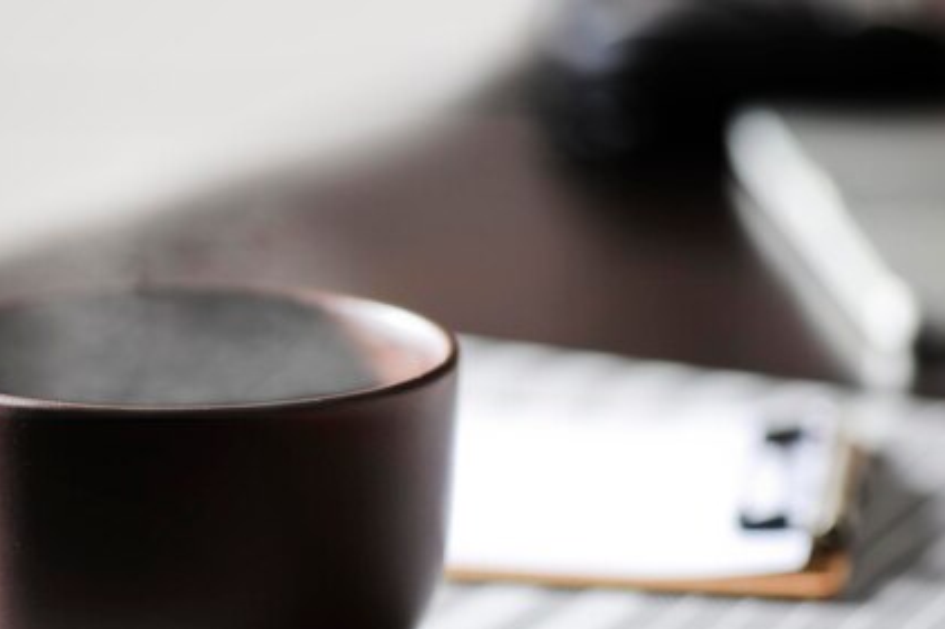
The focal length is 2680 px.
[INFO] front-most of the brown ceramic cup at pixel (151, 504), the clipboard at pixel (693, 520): The brown ceramic cup.
